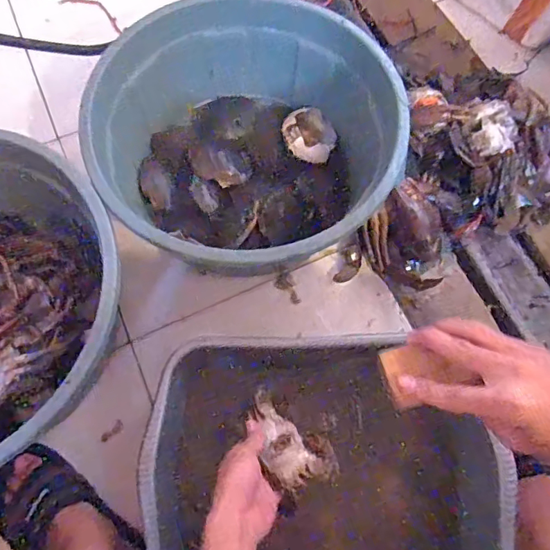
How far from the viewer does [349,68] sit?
2.323 ft

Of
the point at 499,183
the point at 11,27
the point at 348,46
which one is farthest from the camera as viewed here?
the point at 11,27

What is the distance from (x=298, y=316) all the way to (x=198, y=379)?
205 mm

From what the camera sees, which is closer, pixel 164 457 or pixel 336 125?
pixel 164 457

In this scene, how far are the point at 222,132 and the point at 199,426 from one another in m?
0.483

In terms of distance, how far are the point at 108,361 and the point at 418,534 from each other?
454mm

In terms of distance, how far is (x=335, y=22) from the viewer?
682 mm

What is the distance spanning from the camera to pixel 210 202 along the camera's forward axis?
2.442 ft

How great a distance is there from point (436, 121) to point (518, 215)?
0.198 meters

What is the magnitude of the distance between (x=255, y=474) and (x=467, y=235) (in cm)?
50.3

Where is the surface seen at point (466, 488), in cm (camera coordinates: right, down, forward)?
(21.1, 23.6, 57.0)

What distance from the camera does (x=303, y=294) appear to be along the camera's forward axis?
757 millimetres

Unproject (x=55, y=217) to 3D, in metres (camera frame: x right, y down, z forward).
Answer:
(-0.329, -0.086, 0.710)

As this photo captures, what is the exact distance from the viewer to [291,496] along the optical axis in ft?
1.839

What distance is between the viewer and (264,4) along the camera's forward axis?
699 mm

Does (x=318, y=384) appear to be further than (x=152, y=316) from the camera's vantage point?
No

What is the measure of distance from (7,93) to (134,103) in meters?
0.301

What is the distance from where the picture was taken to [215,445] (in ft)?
1.909

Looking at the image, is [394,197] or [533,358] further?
[394,197]

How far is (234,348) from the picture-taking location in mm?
609

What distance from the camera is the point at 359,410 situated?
603 mm

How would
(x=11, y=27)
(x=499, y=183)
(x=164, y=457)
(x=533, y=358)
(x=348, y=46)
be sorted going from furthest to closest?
(x=11, y=27)
(x=499, y=183)
(x=348, y=46)
(x=164, y=457)
(x=533, y=358)

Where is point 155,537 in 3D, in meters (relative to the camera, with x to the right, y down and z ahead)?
(-0.128, 0.279, 0.536)
